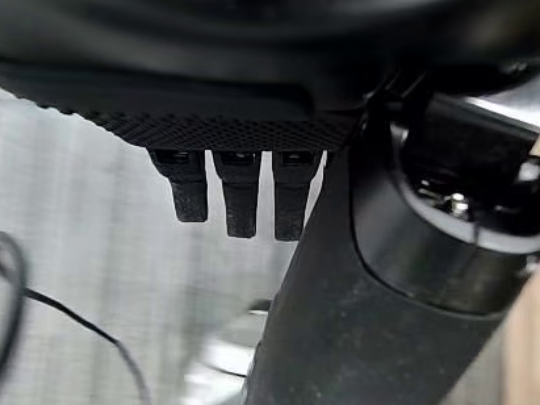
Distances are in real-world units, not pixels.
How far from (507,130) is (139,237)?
0.581 meters

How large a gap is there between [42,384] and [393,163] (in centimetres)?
64.8

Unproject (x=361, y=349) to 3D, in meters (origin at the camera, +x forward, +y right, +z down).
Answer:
(0.086, 0.020, 0.032)

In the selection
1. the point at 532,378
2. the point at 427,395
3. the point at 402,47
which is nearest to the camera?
the point at 402,47

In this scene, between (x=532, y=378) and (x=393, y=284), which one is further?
(x=532, y=378)

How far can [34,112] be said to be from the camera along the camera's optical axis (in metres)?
0.608

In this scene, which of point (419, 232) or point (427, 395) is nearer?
point (419, 232)

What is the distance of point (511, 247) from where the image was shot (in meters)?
0.064

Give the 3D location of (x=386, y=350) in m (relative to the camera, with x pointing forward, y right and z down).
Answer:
(0.084, 0.025, 0.032)

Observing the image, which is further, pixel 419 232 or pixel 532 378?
pixel 532 378

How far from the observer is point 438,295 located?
0.239 ft

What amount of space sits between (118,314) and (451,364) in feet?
1.870

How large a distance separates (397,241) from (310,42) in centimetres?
3.7

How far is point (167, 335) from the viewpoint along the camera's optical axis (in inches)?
22.73

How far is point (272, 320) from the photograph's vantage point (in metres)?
0.107

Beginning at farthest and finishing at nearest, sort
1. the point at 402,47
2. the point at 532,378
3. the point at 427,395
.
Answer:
the point at 532,378 > the point at 427,395 > the point at 402,47

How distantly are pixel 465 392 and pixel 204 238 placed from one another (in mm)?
472

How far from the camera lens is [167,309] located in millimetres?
582

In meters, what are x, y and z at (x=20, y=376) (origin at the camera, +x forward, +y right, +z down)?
(0.552, -0.349, 0.244)

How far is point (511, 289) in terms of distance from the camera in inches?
2.84

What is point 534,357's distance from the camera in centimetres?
55.8

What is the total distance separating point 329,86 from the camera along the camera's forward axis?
62 millimetres

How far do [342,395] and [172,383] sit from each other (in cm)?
54.3
